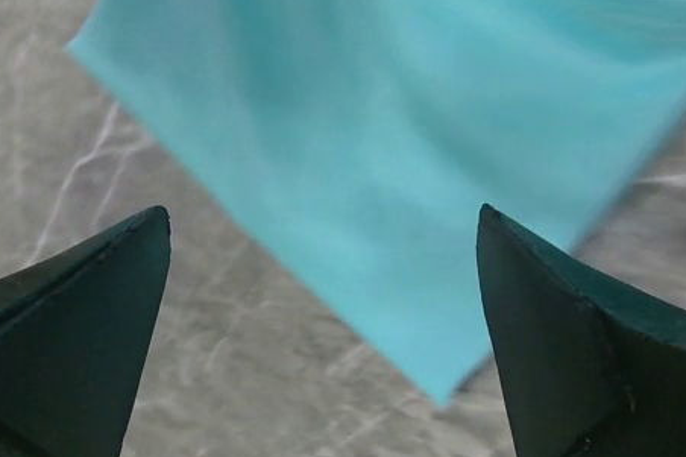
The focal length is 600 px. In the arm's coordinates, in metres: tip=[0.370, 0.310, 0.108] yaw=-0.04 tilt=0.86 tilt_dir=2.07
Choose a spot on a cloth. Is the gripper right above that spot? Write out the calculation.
Cloth: pixel (392, 12)
Spot straight below the gripper: (453, 161)
Error right in the picture: about -0.025 m
Error up in the picture: about 0.055 m
Picture right, in the arm's axes = (cos(yaw), sin(yaw)) = (cos(-0.04), sin(-0.04)) = (0.999, -0.040)
Picture up, in the arm's axes = (-sin(yaw), cos(yaw)) = (0.040, 0.999)
Move = error right * picture right + error up * picture up = -0.025 * (0.999, -0.040) + 0.055 * (0.040, 0.999) = (-0.023, 0.056) m
Goal = tip + move = (0.370, 0.310) + (-0.023, 0.056) = (0.347, 0.366) m
Length of the move = sqrt((-0.023)^2 + 0.056^2) = 0.061 m
Lined up (within 0.02 m)? 0.061 >= 0.02, so no
